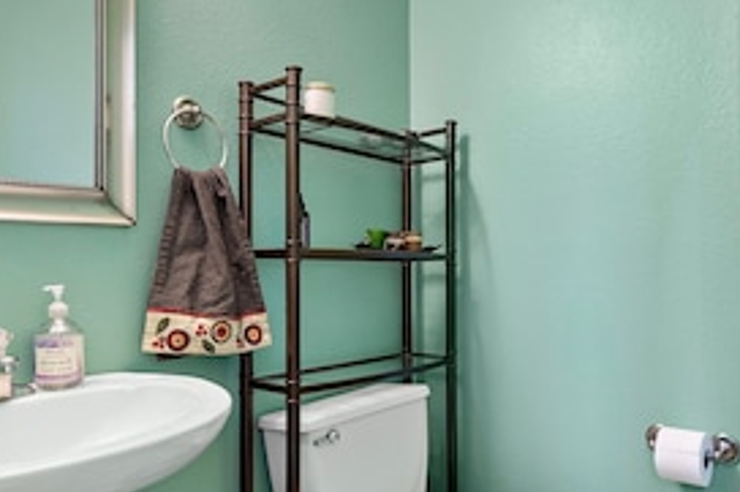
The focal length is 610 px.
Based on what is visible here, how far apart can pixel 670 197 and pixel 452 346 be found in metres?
0.71

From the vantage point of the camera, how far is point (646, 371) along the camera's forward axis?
1.37m

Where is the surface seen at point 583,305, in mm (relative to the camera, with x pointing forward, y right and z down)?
(1484, 557, 157)

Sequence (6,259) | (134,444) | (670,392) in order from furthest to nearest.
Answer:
(670,392), (6,259), (134,444)

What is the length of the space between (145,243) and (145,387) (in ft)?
1.00

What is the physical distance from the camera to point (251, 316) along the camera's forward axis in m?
1.28

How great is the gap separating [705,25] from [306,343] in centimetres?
119

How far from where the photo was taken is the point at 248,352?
4.29 ft

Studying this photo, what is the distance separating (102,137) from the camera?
1195 mm

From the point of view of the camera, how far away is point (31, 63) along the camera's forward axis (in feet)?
3.83

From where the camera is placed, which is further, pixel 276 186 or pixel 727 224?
pixel 276 186

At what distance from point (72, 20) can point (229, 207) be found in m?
0.43

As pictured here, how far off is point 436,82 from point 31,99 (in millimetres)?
1060

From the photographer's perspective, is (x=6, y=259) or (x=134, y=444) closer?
(x=134, y=444)

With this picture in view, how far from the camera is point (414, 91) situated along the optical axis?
73.8 inches

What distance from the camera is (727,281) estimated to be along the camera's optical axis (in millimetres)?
1239

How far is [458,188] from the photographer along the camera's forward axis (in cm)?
175

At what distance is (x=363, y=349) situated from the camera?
1.69 meters

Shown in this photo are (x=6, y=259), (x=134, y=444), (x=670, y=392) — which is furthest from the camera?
(x=670, y=392)

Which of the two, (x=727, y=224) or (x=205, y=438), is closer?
(x=205, y=438)

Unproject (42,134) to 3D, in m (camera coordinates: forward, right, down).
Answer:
(1.15, -0.56, -0.19)

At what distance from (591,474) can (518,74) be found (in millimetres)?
1072

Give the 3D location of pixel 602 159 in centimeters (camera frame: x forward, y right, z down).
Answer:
(146, 59, -21)
